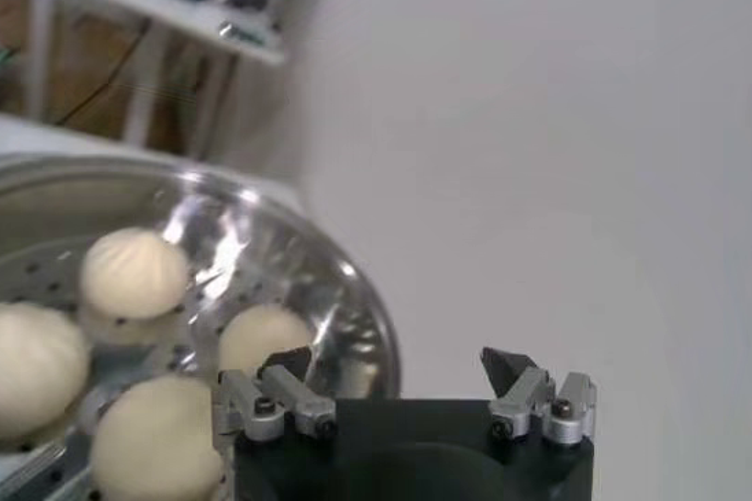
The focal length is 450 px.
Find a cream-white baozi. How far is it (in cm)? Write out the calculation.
Location: (10, 350)
Edges: (11, 304), (11, 438)
Apparent size = 438 - 304 = 134 px
Physical size ≈ 7.1 cm
Depth = focal length * physical size / apparent size = 450 * 7.1 / 134 = 23.8 cm
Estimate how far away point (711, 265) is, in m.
0.322
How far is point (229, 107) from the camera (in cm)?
148.3
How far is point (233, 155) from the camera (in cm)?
135.6
